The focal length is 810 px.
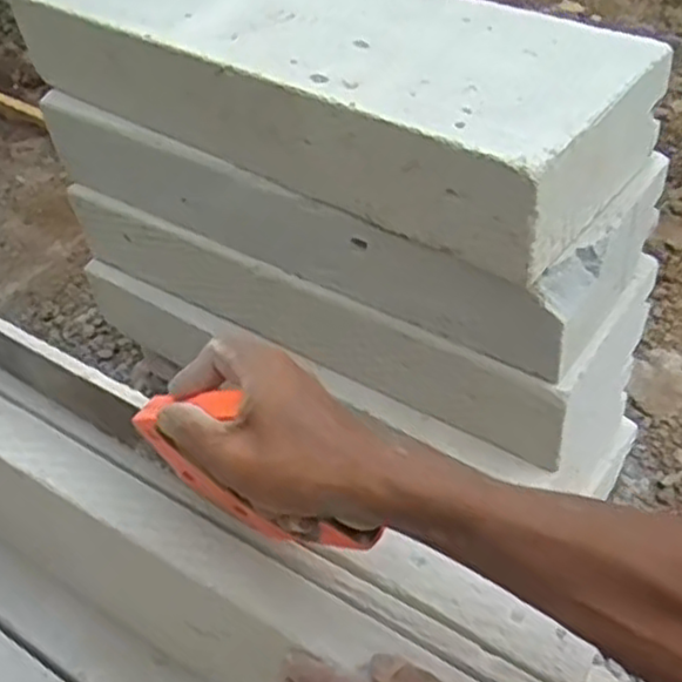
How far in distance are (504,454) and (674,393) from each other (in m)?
0.395

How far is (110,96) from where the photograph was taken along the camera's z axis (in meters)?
0.785

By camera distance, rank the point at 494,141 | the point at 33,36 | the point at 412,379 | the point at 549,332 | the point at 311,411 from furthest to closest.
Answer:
the point at 33,36
the point at 412,379
the point at 549,332
the point at 494,141
the point at 311,411

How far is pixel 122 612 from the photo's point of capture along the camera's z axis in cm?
72.4

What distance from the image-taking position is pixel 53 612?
0.732 metres

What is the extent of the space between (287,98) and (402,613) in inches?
15.02

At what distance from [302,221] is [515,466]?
0.284 m

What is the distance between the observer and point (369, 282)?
0.696m

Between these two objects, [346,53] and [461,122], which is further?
[346,53]

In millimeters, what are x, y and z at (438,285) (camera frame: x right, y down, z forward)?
(77, -44, 638)

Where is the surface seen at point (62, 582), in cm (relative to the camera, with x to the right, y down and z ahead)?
(-25.2, 21.9, 74.6)

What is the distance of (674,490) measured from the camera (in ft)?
3.029

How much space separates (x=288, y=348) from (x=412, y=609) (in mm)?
367

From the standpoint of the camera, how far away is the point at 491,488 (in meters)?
0.399

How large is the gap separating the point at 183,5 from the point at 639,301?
0.496 m

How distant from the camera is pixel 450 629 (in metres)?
0.504

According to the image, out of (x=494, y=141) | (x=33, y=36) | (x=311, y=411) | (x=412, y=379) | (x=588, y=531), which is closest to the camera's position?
(x=588, y=531)

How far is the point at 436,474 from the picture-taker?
1.341 feet

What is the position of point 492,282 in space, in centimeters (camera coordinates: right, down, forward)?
(11.1, -4.3, 59.1)

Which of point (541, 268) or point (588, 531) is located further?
point (541, 268)

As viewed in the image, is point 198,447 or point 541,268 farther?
point 541,268

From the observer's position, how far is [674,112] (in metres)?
1.543

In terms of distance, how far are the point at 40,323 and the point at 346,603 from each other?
0.864 m
